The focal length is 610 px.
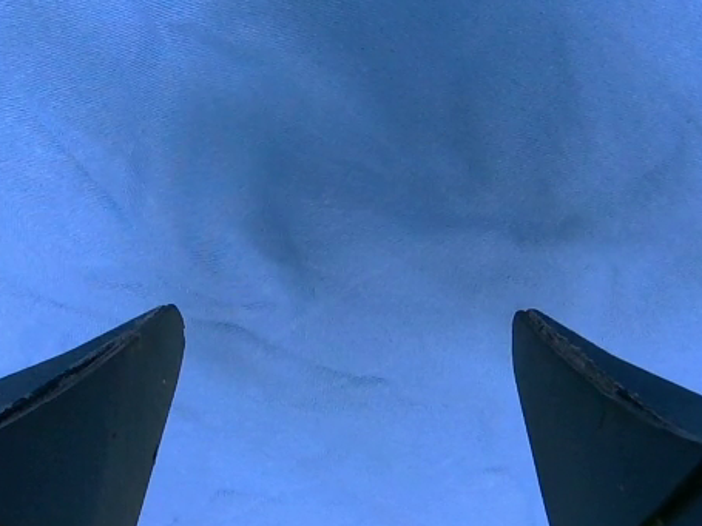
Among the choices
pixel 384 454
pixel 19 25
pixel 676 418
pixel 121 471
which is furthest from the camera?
pixel 384 454

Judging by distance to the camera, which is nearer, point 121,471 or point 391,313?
point 121,471

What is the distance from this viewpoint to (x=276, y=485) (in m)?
0.242

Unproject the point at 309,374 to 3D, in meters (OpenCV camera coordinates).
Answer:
(-0.014, 0.037, 0.206)

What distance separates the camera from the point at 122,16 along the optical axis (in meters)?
0.144

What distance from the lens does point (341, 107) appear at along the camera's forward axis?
151 millimetres

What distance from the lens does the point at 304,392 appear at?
211 millimetres

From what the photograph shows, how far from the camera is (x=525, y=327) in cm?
13.9

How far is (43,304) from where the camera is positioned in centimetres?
20.0

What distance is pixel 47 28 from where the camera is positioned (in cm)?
14.8

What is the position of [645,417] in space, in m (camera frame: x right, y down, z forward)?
(0.040, 0.021, 0.081)

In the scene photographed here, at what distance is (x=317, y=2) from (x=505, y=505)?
7.68 inches

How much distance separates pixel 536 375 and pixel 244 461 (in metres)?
0.143

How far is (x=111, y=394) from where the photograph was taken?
0.364 feet

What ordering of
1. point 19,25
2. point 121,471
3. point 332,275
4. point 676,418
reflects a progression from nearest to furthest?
point 676,418, point 121,471, point 19,25, point 332,275

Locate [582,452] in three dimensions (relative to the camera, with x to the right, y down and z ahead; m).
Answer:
(0.039, 0.032, 0.101)

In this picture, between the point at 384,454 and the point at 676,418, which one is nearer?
the point at 676,418

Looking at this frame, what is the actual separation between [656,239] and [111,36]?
0.494 feet

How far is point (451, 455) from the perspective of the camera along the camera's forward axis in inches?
8.77

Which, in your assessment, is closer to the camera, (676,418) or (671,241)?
(676,418)

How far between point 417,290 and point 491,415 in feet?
0.196

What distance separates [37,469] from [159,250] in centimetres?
10.2

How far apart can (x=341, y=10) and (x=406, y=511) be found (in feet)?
0.627
